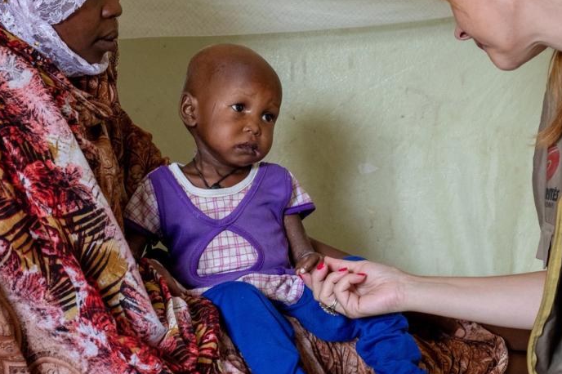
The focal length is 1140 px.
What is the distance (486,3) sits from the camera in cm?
163

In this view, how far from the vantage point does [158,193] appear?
8.09ft

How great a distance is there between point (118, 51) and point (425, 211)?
36.4 inches

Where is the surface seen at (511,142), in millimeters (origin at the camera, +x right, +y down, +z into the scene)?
(624, -120, 3057)

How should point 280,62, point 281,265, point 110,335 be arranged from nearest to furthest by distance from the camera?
point 110,335 < point 281,265 < point 280,62

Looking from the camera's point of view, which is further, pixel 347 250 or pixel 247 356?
pixel 347 250

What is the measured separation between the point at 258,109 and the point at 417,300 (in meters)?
0.64

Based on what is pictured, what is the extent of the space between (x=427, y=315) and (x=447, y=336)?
6cm

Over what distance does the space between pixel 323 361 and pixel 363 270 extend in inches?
12.9

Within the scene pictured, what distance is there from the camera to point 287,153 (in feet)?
10.3

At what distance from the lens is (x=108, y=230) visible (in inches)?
83.7

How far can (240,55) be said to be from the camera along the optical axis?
99.0 inches

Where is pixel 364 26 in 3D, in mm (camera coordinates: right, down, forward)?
(220, -424, 3002)

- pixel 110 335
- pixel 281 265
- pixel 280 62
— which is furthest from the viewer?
pixel 280 62

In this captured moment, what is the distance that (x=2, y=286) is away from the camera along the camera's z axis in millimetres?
2020

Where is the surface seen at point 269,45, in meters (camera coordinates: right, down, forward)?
(-0.03, -0.38, 3.07)

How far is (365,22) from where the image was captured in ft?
9.43

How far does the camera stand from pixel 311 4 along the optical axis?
2.87m

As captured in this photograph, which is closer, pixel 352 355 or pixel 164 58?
pixel 352 355

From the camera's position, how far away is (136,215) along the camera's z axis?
246 centimetres

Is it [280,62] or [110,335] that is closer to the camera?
[110,335]

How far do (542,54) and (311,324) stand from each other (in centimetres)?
108

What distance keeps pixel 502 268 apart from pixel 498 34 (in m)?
1.55
